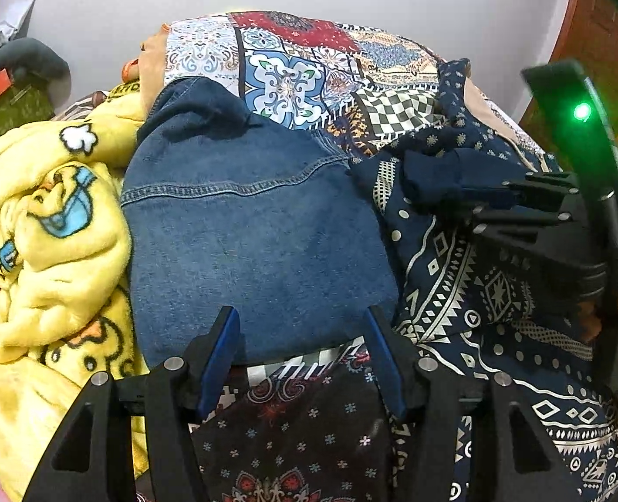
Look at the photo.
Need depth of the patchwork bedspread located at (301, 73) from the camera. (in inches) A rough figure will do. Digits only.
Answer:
13
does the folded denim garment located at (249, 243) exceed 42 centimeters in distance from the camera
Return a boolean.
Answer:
False
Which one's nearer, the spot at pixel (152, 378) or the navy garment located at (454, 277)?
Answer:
spot at pixel (152, 378)
